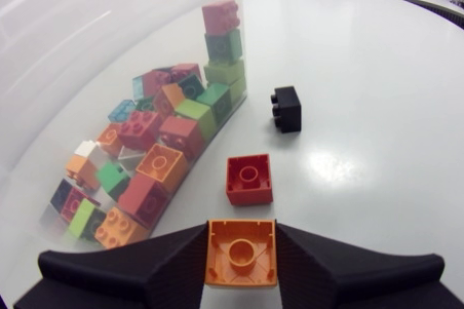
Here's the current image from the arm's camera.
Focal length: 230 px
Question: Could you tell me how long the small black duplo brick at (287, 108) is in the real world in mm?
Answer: 43 millimeters

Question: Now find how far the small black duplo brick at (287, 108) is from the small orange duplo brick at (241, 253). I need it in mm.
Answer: 132 millimeters

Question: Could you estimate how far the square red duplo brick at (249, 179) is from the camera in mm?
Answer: 174 millimeters

